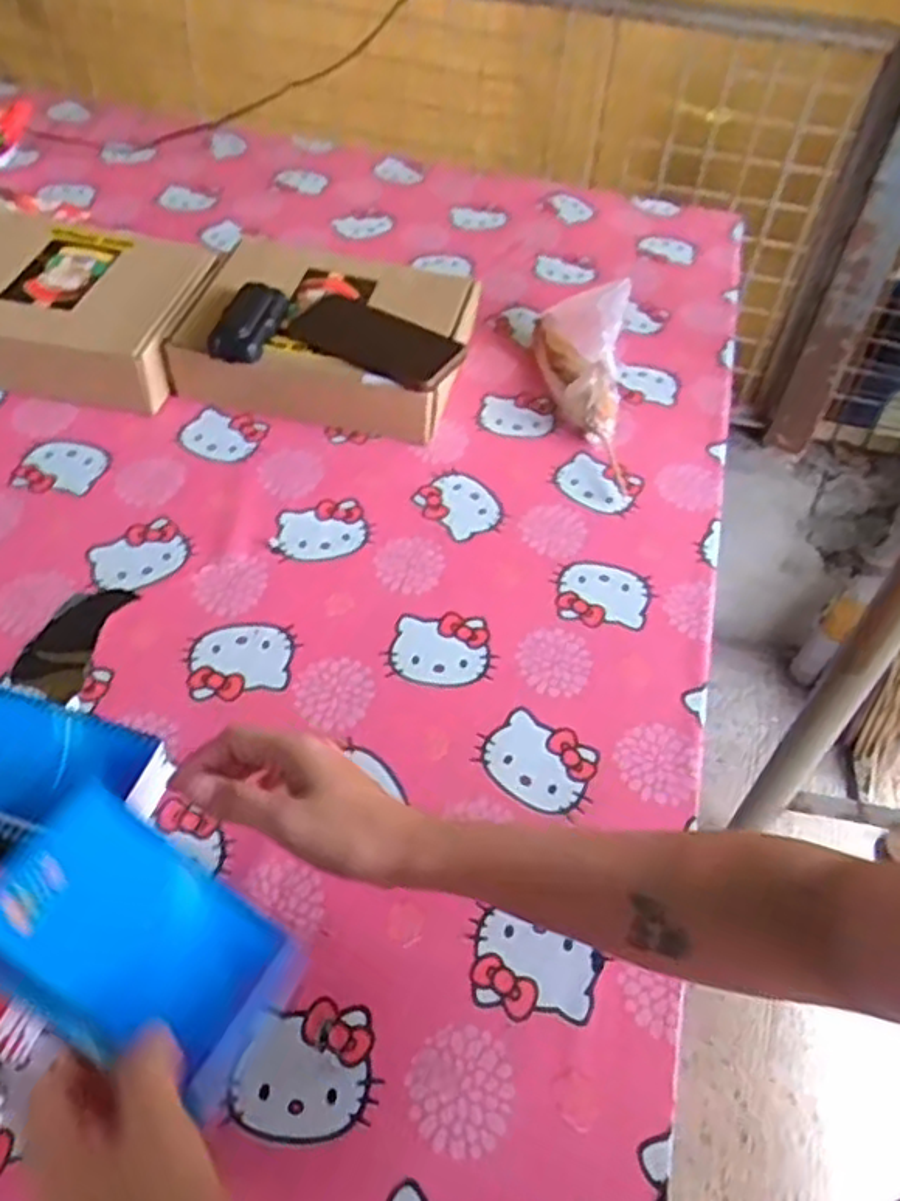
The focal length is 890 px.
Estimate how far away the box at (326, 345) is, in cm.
92.9
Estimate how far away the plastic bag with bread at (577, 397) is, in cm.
91.1
